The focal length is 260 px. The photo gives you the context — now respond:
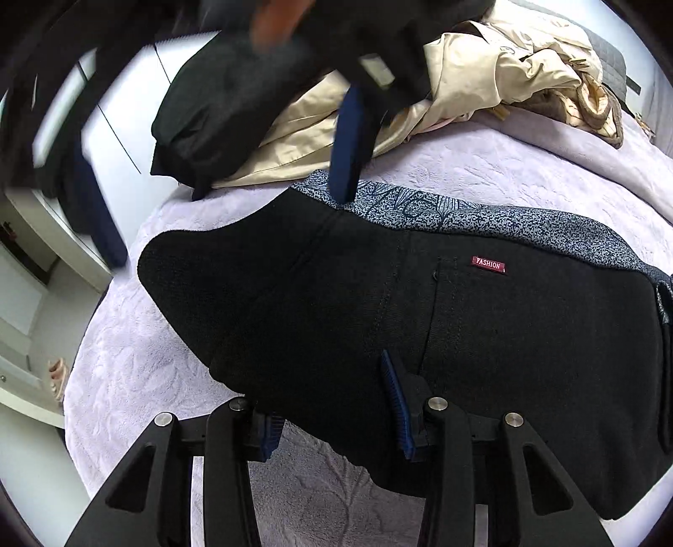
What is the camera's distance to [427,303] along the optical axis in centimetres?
12.4

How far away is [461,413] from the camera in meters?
0.067

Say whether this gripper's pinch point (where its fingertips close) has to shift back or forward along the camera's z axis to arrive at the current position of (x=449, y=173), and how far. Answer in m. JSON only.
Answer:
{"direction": "forward", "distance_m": 0.073}

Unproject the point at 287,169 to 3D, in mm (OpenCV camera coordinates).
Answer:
(-46, -108, 221)

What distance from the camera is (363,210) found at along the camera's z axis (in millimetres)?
168

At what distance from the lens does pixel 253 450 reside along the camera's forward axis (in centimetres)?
6.3

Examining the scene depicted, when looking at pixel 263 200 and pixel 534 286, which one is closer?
pixel 534 286

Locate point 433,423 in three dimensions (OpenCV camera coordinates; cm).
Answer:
(2.9, 4.2, 6.8)

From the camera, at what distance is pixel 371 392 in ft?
0.295

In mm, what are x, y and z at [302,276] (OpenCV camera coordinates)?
(-18, -5, 137)

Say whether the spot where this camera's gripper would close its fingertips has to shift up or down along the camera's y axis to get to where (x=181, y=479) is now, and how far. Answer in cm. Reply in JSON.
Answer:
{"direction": "down", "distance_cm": 2.1}

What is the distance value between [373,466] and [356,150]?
0.123 meters

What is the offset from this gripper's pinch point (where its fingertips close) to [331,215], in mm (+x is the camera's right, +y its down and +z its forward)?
(-4, -81, 34)

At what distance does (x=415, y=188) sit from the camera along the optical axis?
20.0cm

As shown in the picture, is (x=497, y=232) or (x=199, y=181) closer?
(x=497, y=232)

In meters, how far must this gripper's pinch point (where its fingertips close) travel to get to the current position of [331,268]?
0.045

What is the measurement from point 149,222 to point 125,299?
0.111m

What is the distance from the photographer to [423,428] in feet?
0.218

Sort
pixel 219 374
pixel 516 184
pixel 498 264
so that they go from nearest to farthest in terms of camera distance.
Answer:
pixel 219 374 < pixel 498 264 < pixel 516 184

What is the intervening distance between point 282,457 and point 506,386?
0.368ft

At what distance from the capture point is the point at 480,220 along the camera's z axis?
13.3 cm

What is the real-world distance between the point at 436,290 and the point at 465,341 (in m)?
0.030

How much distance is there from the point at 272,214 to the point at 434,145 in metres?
0.185

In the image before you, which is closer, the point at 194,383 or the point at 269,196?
the point at 194,383

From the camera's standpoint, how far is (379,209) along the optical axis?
0.543 ft

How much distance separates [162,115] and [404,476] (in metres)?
0.354

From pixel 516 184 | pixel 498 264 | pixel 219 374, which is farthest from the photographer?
pixel 516 184
